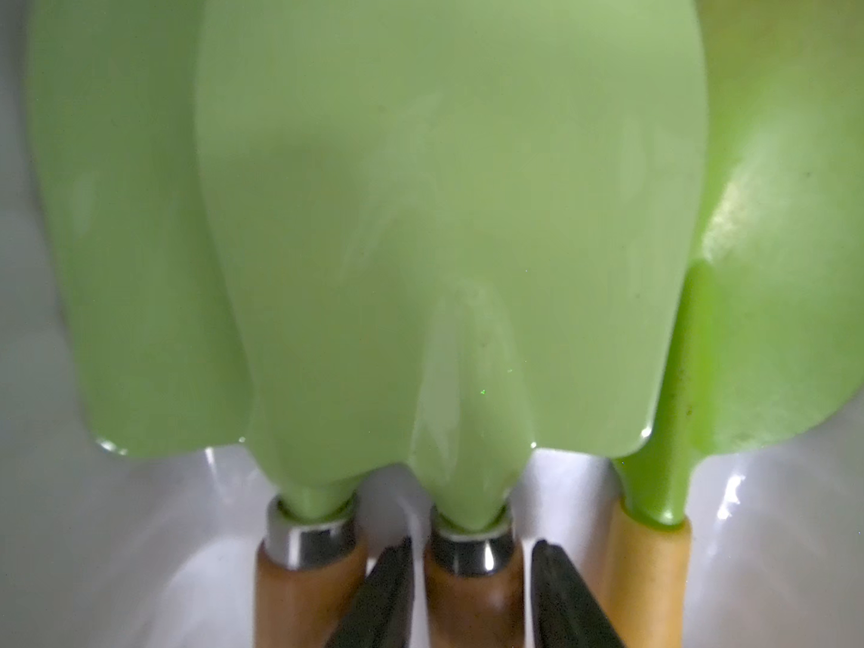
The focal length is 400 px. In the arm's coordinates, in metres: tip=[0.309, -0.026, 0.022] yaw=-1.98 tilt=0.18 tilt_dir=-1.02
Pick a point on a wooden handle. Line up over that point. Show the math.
Wooden handle: pixel (476, 607)
Going straight down, the gripper lands at: (465, 570)
Error right in the image ≈ 0.000 m
Error up in the image ≈ 0.007 m, after correcting for the viewing angle (in raw pixels, the point is below the landing spot)
Image right, in the arm's axes = (cos(yaw), sin(yaw)) = (cos(-1.98), sin(-1.98)) = (-0.398, -0.917)
Image up, in the arm's axes = (-sin(yaw), cos(yaw)) = (0.917, -0.398)
Move = error right × image right + error up × image up = 0.000 × (-0.398, -0.917) + 0.007 × (0.917, -0.398) = (0.006, -0.003) m
New position = tip + move = (0.309, -0.026) + (0.006, -0.003) = (0.315, -0.029) m
Length of the move = √(0.006² + (-0.003)²) = 0.007 m
Lined up already (within 0.02 m)? 0.007 < 0.02, so yes
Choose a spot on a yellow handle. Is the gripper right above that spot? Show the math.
Yellow handle: pixel (647, 553)
Going straight down, the gripper lands at: (465, 570)
Error right in the image ≈ 0.038 m
Error up in the image ≈ 0.011 m
Image right, in the arm's axes = (cos(yaw), sin(yaw)) = (cos(-1.98), sin(-1.98)) = (-0.398, -0.917)
Image up, in the arm's axes = (-sin(yaw), cos(yaw)) = (0.917, -0.398)
Move = error right × image right + error up × image up = 0.038 × (-0.398, -0.917) + 0.011 × (0.917, -0.398) = (-0.005, -0.039) m
New position = tip + move = (0.309, -0.026) + (-0.005, -0.039) = (0.304, -0.065) m
Length of the move = √((-0.005)² + (-0.039)²) = 0.039 m
Lined up (within 0.02 m)? 0.039 ≥ 0.02, so no
